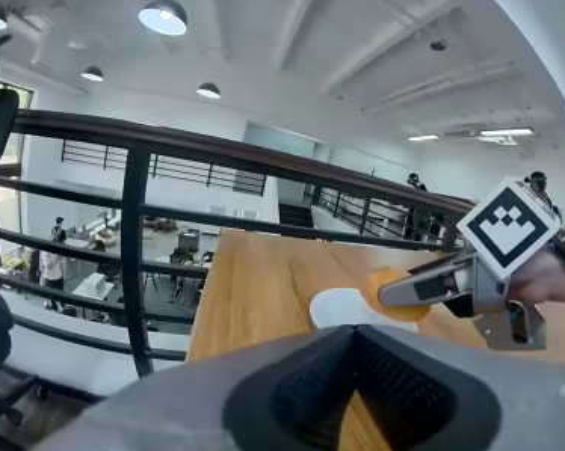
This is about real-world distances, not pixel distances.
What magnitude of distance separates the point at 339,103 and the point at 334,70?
44.73 inches

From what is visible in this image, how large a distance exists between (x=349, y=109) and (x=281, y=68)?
6.895ft

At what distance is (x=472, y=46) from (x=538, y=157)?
312.5 centimetres

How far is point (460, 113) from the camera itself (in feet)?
12.281

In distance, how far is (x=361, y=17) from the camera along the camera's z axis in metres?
2.613

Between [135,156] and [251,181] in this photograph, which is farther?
[251,181]

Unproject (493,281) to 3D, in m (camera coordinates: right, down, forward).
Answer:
(0.175, 0.054, 0.140)

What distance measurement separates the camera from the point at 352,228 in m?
4.304

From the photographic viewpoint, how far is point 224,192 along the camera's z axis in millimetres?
5657

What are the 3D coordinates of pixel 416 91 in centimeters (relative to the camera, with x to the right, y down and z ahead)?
(260.7, -278.2, 362.5)

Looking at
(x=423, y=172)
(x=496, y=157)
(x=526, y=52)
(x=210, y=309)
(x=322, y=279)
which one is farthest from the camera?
(x=423, y=172)

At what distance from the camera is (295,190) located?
5914 mm

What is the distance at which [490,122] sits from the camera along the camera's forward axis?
3.220 meters

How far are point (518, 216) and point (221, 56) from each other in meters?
6.486

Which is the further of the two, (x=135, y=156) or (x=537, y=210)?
(x=135, y=156)

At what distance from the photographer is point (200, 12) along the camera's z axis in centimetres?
334.9

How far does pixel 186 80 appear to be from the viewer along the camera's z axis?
506.4cm

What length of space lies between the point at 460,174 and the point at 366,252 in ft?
18.185

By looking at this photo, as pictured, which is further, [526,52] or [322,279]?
[526,52]

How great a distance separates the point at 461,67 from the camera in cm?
250.3

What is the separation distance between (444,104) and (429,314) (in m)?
5.449

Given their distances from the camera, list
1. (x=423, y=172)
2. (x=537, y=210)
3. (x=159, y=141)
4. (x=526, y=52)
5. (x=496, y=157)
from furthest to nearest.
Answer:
1. (x=423, y=172)
2. (x=496, y=157)
3. (x=526, y=52)
4. (x=159, y=141)
5. (x=537, y=210)

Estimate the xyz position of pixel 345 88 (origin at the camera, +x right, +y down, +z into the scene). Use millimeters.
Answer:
(1426, -3456, 4947)
